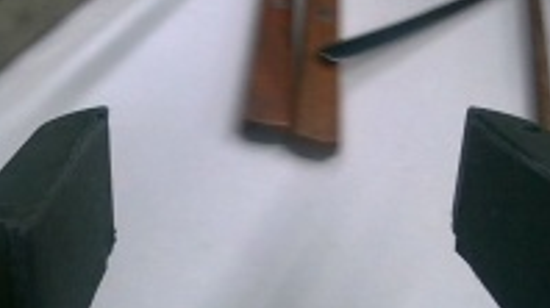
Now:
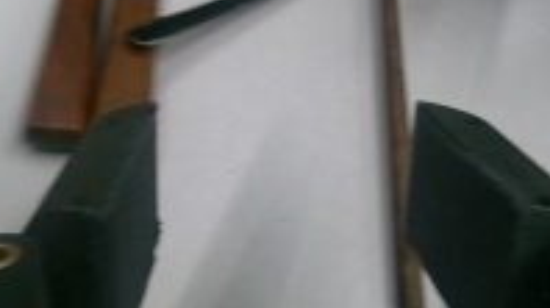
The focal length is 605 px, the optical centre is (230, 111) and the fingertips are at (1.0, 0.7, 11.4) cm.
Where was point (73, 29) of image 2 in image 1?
[274, 45]
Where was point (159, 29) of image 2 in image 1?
[342, 48]
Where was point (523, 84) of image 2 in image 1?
out of view
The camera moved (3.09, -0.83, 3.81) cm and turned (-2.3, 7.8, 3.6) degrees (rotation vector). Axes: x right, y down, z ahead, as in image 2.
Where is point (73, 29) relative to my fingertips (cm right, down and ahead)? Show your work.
Match in image 1: (274, 45)
Lens distortion: small
With the camera's turn undone = (274, 45) rotated by (2.3, -7.8, -3.6) degrees = (187, 20)
Parallax in x = 187 − 73 = 114 px
Pixels from centre = 187 − 230 = -43 px
Depth = (focal length × move right − pixels from centre × move ahead) / parallax = (605 × 3.09 − (-43) × 3.81) / 114 = (1869.45 − (-163.83)) / 114 = 2033.28 / 114 = 17.8 cm
Right of the camera = (x − centre x) × depth / focal length = (73 − 230) × 17.8 / 605 = -4.6 cm
Down from the camera = (y − centre y) × depth / focal length = (29 − 111) × 17.8 / 605 = -2.4 cm
Offset = (right, down, depth) − fingertips = (-4.6, -2.4, 17.8) − (1.0, 0.7, 11.4) = (-5.6, -3.1, 6.4) cm
Between the fingers? no
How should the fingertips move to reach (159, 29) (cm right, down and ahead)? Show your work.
Match in image 1: (342, 48)
Lens distortion: small
With the camera's turn undone = (342, 48) rotated by (2.3, -7.8, -3.6) degrees = (254, 20)
Parallax in x = 254 − 159 = 95 px
Pixels from centre = 254 − 230 = 24 px
Depth = (focal length × move right − pixels from centre × move ahead) / parallax = (605 × 3.09 − 24 × 3.81) / 95 = (1869.45 − 91.44) / 95 = 1778.01 / 95 = 18.7 cm
Right of the camera = (x − centre x) × depth / focal length = (159 − 230) × 18.7 / 605 = -2.2 cm
Down from the camera = (y − centre y) × depth / focal length = (29 − 111) × 18.7 / 605 = -2.5 cm
Offset = (right, down, depth) − fingertips = (-2.2, -2.5, 18.7) − (1.0, 0.7, 11.4) = (-3.2, -3.2, 7.3) cm
Between the fingers? no
